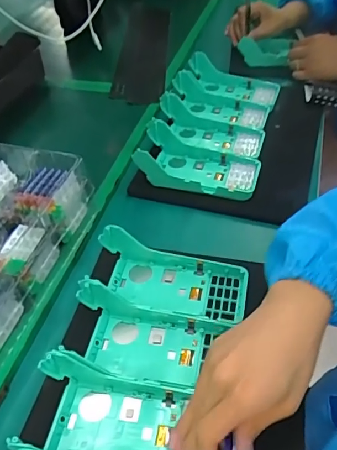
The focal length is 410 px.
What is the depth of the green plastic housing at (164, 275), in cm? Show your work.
Edges: (98, 239), (247, 289)
Actual size: about 17.2 cm
Size in pixels = sqrt((247 - 98)^2 + (289 - 239)^2) = 157 px
Depth = focal length * actual size / size in pixels = 410 * 17.2 / 157 = 44.9 cm
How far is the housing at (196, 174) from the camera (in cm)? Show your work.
Edges: (132, 160), (258, 174)
Actual size: about 18.1 cm
Size in pixels = sqrt((258 - 132)^2 + (174 - 160)^2) = 127 px
Depth = focal length * actual size / size in pixels = 410 * 18.1 / 127 = 58.4 cm
